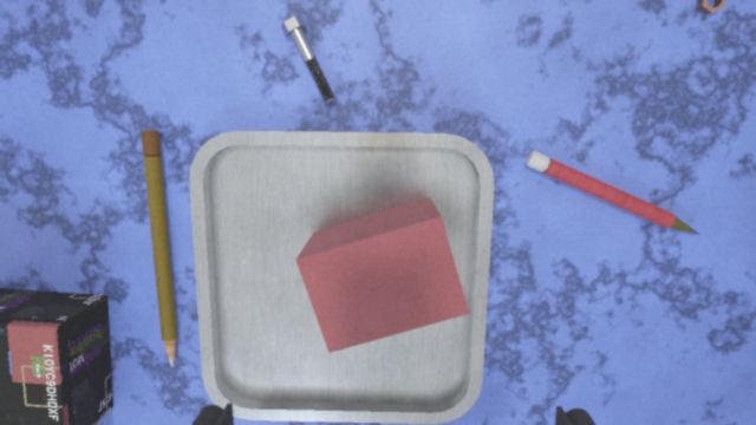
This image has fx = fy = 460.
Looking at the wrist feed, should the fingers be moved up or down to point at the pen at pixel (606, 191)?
up
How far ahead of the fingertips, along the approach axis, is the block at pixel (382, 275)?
7 cm
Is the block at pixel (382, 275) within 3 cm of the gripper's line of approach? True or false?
true
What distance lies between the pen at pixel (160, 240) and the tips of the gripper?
16 cm
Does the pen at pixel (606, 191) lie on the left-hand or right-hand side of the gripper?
right
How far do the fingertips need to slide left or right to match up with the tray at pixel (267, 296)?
6 cm to the left
